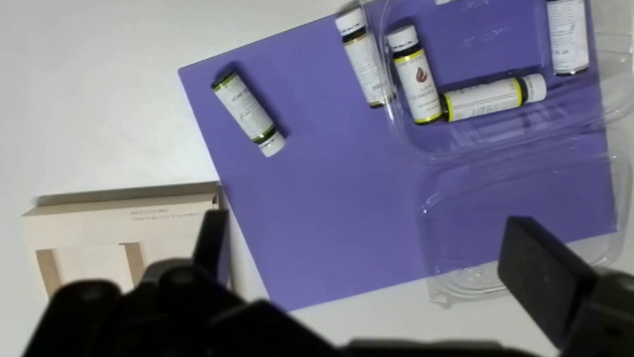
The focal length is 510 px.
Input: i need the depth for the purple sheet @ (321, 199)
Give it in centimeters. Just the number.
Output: 47.8
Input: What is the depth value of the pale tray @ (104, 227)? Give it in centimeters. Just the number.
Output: 45.4
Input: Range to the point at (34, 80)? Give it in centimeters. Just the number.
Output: 43.0
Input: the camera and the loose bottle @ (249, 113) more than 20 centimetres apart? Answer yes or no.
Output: yes
